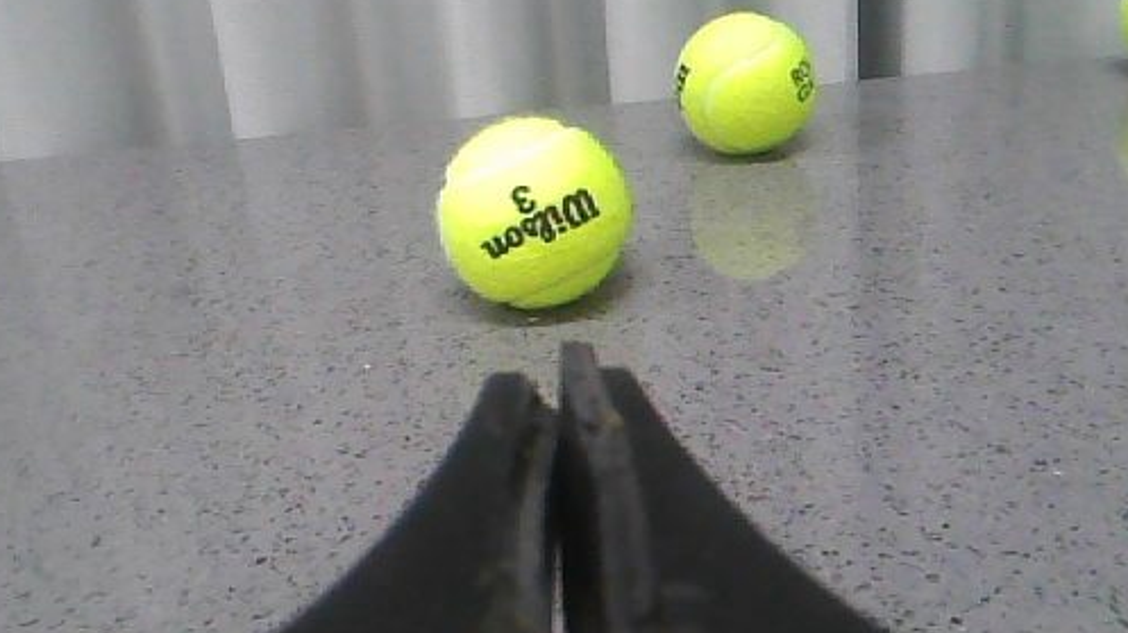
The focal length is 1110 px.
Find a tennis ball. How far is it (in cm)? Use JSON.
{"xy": [534, 207], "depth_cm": 36.7}
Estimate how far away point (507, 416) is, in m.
0.106
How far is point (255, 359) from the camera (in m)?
0.385
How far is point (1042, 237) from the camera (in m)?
0.416
